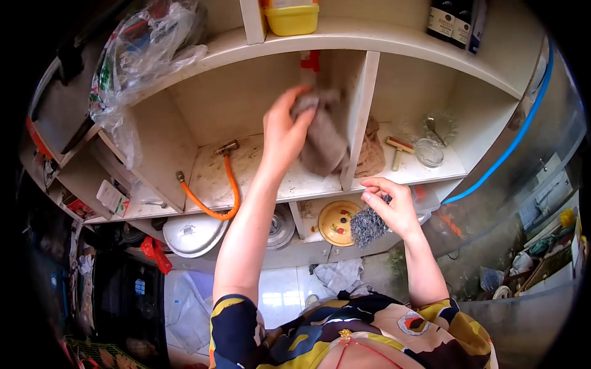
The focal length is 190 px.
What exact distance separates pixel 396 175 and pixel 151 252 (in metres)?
0.99

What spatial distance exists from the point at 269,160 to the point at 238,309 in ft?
0.75

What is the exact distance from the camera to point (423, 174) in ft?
1.62

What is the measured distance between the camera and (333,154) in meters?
0.34

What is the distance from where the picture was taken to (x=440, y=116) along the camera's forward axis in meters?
0.50

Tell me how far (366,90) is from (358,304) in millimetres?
401

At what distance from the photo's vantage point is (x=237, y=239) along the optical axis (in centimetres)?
27.0

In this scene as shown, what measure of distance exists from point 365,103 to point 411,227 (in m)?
0.21

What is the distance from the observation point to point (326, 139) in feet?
1.04

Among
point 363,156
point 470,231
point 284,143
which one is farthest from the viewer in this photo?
point 470,231

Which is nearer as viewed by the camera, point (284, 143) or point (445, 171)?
point (284, 143)

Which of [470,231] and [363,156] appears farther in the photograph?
[470,231]

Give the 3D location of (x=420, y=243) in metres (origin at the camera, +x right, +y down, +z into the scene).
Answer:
(0.201, 0.089, 0.280)

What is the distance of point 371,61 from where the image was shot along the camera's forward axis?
190 millimetres

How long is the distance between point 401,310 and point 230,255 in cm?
30.4

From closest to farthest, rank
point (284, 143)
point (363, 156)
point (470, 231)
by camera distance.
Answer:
point (284, 143) → point (363, 156) → point (470, 231)

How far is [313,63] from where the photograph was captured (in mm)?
344

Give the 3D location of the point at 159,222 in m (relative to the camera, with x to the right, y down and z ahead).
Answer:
(-0.591, 0.120, 0.590)

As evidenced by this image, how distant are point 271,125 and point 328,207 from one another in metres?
0.62

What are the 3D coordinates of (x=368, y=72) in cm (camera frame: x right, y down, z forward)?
(8.4, -16.1, 20.6)

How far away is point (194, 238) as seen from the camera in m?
0.56

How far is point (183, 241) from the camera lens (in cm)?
55.3

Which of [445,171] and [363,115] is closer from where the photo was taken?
[363,115]
